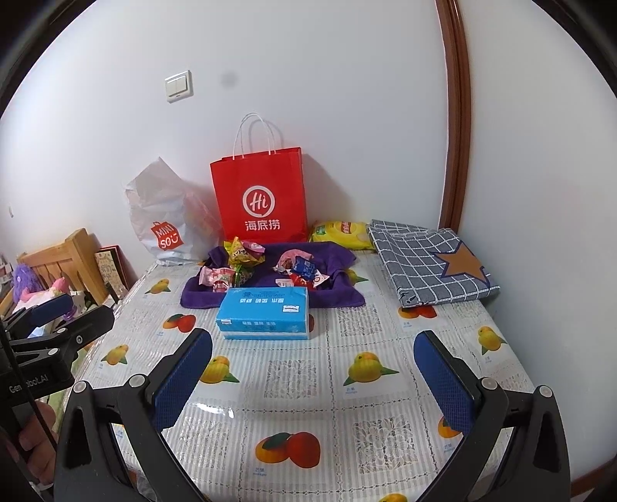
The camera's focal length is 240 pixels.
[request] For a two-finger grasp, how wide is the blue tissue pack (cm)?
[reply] 9 centimeters
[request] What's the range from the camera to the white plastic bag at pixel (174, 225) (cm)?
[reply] 56 centimeters
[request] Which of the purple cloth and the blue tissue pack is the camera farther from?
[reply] the purple cloth
